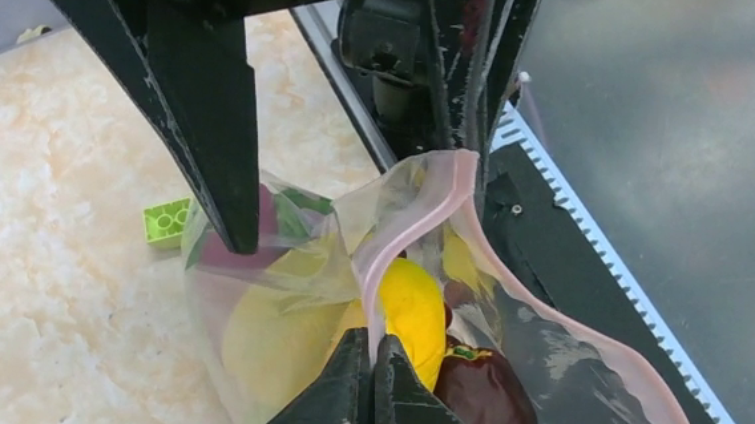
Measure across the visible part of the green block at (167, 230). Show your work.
True size ≈ 3.8 cm
Edge pixels: (167, 204), (167, 249)
Apparent size = 249 - 204 = 45 px
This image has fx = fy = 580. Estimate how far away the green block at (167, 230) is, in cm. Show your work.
Distance = focal length × true size / apparent size = 580 × 3.8 / 45 = 49.0 cm
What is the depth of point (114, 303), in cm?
45.7
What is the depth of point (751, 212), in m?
0.457
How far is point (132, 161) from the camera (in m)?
0.506
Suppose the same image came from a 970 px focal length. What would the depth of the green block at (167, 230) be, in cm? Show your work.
Distance = focal length × true size / apparent size = 970 × 3.8 / 45 = 81.9 cm
